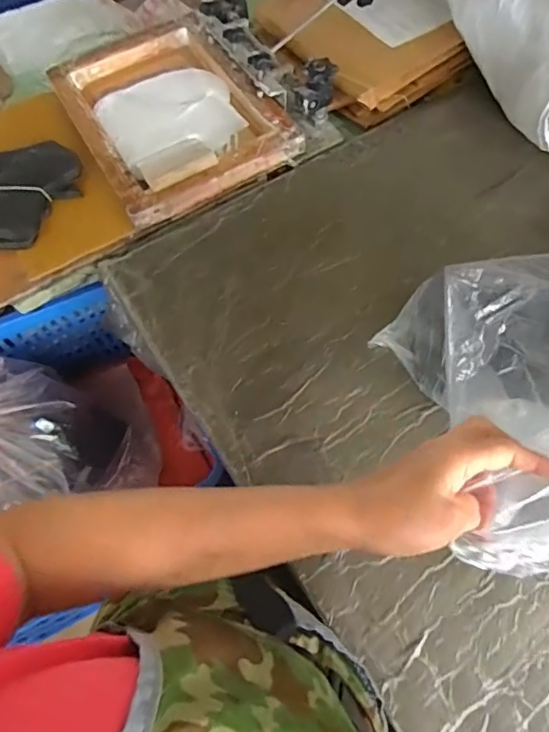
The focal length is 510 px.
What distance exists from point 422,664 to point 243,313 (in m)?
0.416

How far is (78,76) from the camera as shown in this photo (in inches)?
31.88

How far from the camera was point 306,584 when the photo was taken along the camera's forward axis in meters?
0.529

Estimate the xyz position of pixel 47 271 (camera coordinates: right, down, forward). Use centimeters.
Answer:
(-30.1, -13.0, 69.0)

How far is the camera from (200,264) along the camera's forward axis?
663 millimetres

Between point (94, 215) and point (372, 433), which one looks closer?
point (372, 433)

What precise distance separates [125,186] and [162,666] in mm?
635

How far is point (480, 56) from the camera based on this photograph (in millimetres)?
704

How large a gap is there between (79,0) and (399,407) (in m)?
1.270

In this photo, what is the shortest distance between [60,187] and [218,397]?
39.9 centimetres

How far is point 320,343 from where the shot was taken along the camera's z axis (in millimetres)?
631

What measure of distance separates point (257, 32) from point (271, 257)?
20.30 inches

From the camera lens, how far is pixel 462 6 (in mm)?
689

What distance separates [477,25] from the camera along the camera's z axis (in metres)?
0.674

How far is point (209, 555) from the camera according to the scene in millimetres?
317

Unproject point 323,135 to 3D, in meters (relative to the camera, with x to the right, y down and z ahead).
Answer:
(0.077, -0.363, 0.755)

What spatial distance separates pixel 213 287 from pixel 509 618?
48.8cm

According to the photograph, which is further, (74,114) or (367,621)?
(74,114)

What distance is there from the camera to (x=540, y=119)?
63.4 centimetres

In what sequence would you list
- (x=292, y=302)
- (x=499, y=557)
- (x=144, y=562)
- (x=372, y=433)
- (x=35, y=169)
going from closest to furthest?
(x=144, y=562)
(x=499, y=557)
(x=372, y=433)
(x=292, y=302)
(x=35, y=169)

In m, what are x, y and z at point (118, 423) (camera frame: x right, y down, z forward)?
(-0.300, 0.107, 1.024)

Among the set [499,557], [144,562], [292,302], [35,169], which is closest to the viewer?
[144,562]

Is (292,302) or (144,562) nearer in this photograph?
(144,562)
